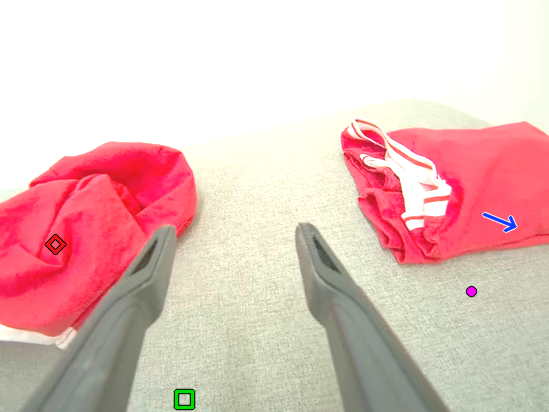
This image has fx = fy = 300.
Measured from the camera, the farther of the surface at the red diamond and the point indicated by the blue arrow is the point indicated by the blue arrow.
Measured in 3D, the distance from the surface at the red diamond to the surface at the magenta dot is 10.9 inches.
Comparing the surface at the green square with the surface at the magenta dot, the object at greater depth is the surface at the magenta dot.
